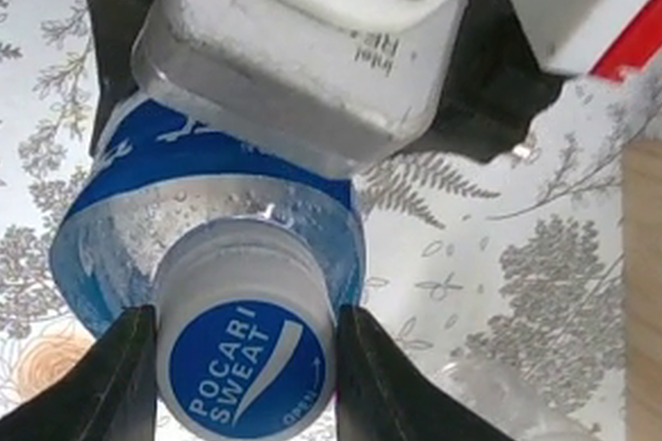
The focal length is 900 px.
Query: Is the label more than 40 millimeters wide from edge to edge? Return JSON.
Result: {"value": false}
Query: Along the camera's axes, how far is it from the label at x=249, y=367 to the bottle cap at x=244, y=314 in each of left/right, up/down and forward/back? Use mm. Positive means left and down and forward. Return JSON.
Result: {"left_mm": 1, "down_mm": -8, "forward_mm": -3}
